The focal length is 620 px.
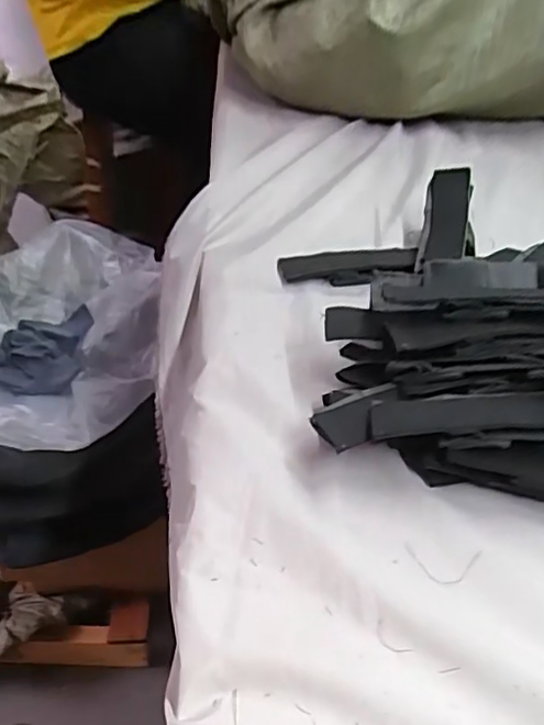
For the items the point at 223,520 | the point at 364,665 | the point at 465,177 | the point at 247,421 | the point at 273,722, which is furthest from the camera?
the point at 465,177

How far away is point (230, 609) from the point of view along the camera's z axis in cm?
37.2

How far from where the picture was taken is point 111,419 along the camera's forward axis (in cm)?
84.7

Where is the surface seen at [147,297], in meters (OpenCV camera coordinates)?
(-0.176, -0.073, 0.938)

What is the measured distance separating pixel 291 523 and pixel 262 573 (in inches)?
1.79

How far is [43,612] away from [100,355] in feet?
1.50

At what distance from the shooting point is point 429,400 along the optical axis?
0.48m

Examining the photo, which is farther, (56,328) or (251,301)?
(56,328)

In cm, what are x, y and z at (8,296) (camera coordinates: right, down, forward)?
(-39.6, -7.9, 99.3)

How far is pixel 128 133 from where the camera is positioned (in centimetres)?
171.7

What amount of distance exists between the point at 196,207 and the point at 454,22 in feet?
1.32

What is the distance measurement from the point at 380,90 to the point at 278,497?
69.5 centimetres

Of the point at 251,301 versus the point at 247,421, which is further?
the point at 251,301

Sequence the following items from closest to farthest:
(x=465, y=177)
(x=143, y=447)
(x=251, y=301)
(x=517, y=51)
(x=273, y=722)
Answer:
(x=273, y=722) → (x=251, y=301) → (x=465, y=177) → (x=143, y=447) → (x=517, y=51)

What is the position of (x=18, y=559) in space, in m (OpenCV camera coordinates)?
(-0.358, 0.278, 0.818)

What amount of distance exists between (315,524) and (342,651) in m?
0.10

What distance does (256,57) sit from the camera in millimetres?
1019

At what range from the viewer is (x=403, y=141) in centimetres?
94.6

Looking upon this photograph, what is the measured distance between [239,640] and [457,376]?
266mm

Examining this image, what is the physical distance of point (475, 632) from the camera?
36.5 cm

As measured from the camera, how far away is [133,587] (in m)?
1.01

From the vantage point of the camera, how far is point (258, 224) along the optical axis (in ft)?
2.54

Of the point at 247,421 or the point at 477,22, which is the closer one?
the point at 247,421
